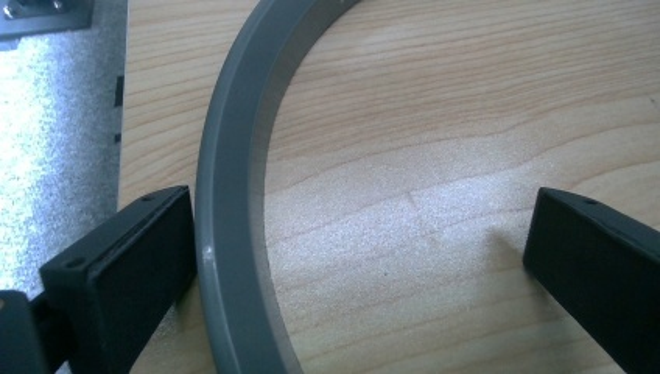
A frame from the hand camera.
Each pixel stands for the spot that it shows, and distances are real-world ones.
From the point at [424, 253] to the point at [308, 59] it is 8.2 centimeters.
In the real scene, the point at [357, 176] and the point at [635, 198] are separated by 8.9 centimeters, point to point.
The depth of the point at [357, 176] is 10.9 centimeters.
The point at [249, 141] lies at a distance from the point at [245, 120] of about 0.6 centimeters.
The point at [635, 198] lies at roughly 10.6 centimeters from the camera.
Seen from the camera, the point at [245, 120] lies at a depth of 8.8 centimeters.
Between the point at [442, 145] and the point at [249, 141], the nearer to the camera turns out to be the point at [249, 141].
